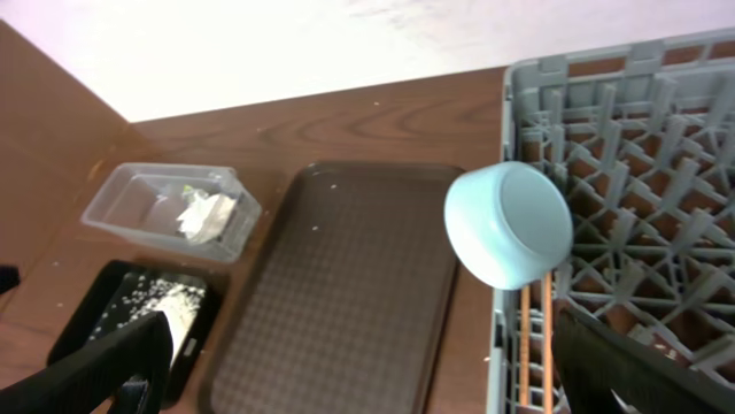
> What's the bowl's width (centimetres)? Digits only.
11.1
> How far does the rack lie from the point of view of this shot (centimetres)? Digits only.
44.1
